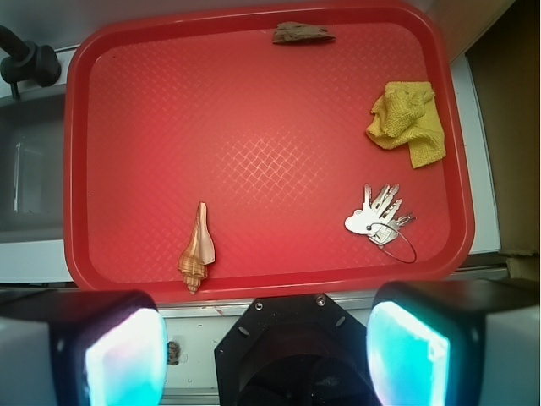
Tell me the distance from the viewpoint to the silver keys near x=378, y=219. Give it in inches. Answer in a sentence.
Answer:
The silver keys near x=378, y=219 appears at a camera distance of 11.8 in.
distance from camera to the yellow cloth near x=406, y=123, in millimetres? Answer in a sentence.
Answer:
Along the camera's viewing axis, the yellow cloth near x=406, y=123 is 279 mm out.
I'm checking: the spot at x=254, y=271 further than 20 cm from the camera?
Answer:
yes
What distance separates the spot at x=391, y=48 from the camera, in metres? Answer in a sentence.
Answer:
The z-distance from the camera to the spot at x=391, y=48 is 0.311 m.
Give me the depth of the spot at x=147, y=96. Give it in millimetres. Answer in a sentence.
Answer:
Measured from the camera, the spot at x=147, y=96 is 308 mm away.
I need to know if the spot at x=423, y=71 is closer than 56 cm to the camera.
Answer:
yes
